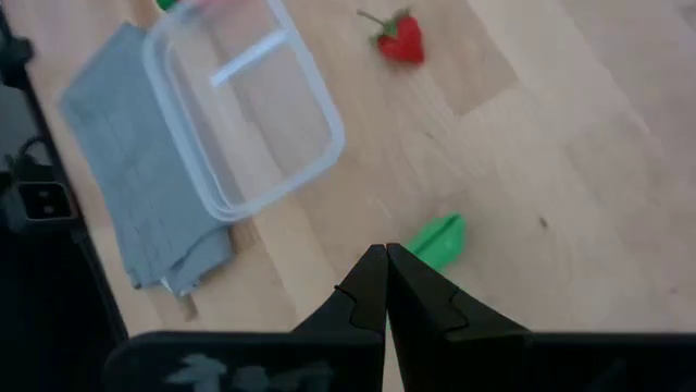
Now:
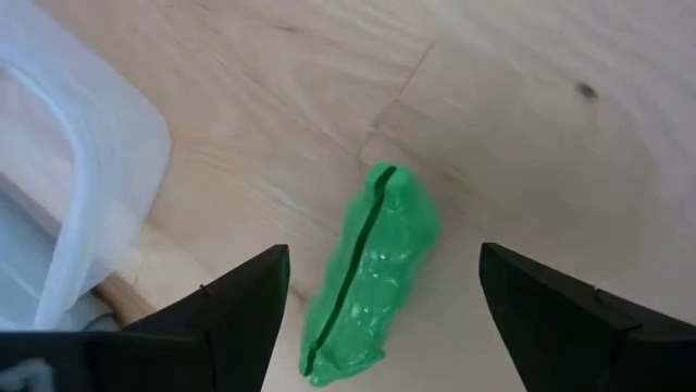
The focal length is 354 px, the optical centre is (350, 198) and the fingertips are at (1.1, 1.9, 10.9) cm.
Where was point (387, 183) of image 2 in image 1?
[454, 221]
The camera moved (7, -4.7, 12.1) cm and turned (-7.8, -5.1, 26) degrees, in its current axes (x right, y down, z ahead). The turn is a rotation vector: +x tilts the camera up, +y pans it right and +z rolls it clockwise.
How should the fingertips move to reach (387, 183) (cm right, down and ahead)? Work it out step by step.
Same point in image 1: (454, 221)
Lens distortion: small
Without the rotation = (454, 221) rotated by (7.8, 5.1, -26) degrees = (478, 117)
Parallax in x = 478 - 387 = 91 px
Pixels from centre = 478 - 350 = 128 px
Depth = (focal length × move right - pixels from centre × move ahead) / parallax = (354 × 7 - 128 × 12.1) / 91 = (2478 - 1548.8) / 91 = 929.2 / 91 = 10.2 cm
Right of the camera = (x - centre x) × depth / focal length = (387 - 350) × 10.2 / 354 = 1.1 cm
Down from the camera = (y - centre y) × depth / focal length = (183 - 198) × 10.2 / 354 = -0.4 cm
From the fingertips = (right, down, depth) - fingertips = (1.1, -0.4, 10.2) - (1.1, 1.9, 10.9) = (0.0, -2.3, -0.7) cm
If I closed now, would that point be between the fingertips? no
